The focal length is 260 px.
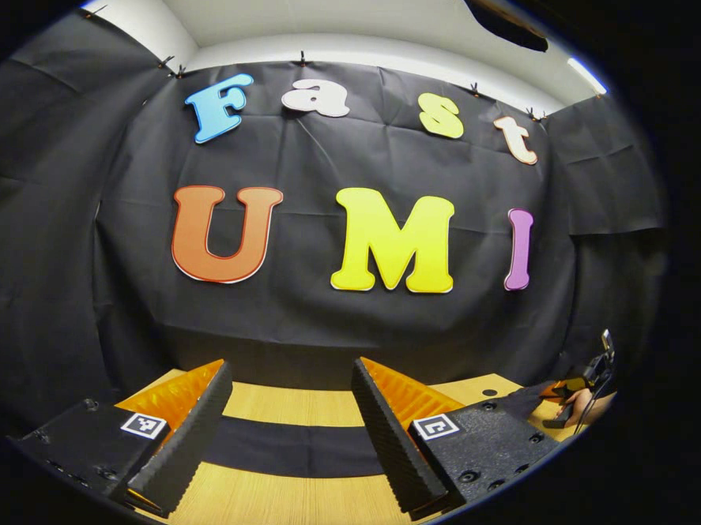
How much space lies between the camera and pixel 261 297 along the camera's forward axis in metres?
0.573

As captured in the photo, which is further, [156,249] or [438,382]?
[438,382]

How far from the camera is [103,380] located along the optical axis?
394 mm

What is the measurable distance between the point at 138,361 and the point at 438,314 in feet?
2.863

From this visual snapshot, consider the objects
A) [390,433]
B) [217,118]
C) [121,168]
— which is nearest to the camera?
[390,433]

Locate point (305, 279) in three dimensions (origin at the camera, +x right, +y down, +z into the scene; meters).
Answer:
(-0.107, 0.045, 0.595)

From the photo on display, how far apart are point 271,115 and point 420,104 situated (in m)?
0.509

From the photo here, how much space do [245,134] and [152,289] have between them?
0.579 metres

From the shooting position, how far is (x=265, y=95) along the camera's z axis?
0.643 meters

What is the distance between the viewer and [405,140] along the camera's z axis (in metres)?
0.680

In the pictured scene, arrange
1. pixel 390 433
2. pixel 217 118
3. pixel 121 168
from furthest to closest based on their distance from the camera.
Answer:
1. pixel 217 118
2. pixel 121 168
3. pixel 390 433

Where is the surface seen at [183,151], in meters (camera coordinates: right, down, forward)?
(-0.498, -0.404, 0.587)

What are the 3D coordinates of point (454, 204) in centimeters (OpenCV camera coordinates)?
(30.9, -18.6, 67.3)

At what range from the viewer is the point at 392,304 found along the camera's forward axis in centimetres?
62.3

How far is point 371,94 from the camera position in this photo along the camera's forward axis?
2.249ft

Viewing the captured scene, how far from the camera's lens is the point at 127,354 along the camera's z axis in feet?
1.566

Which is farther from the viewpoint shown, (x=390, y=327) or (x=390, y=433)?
(x=390, y=327)

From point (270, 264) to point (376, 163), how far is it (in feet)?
1.389

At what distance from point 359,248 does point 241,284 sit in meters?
0.308

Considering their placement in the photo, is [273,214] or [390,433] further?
[273,214]

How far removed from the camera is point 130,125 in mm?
488

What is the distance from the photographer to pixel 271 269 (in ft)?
1.916

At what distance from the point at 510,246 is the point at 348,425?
27.88 inches
